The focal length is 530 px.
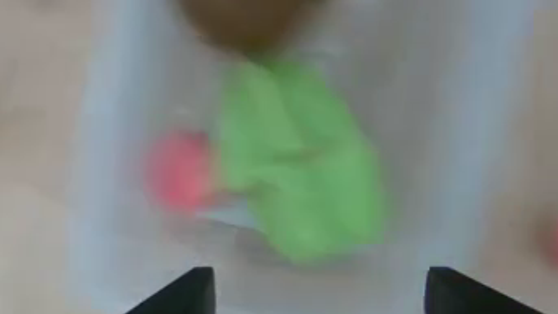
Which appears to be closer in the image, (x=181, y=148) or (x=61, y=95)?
(x=181, y=148)

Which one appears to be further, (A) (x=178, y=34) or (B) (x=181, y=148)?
(A) (x=178, y=34)

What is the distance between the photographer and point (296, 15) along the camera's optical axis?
171 mm

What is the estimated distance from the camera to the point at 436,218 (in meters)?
0.215

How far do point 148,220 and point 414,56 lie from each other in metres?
0.125

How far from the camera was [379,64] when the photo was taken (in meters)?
0.214

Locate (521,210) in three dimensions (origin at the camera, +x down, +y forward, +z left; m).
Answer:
(0.022, 0.216, -0.100)

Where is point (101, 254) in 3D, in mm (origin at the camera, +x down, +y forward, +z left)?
(40, 212, 73)

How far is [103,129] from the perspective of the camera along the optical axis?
0.694 ft

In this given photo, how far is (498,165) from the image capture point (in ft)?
0.707

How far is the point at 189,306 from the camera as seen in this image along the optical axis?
83 mm

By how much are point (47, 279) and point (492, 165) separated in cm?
18.8

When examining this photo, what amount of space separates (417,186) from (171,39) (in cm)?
11.4

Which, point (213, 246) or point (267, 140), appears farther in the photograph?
point (213, 246)

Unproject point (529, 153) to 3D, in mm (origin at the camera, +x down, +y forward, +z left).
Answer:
(-1, 216, -102)

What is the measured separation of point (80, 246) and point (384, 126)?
0.133m

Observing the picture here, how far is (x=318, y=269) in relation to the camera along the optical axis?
21.4 cm

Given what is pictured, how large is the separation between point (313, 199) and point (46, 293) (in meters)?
0.123

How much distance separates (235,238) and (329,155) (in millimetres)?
65

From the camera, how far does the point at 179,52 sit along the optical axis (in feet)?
0.696

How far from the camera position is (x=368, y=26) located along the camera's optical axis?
0.214 m
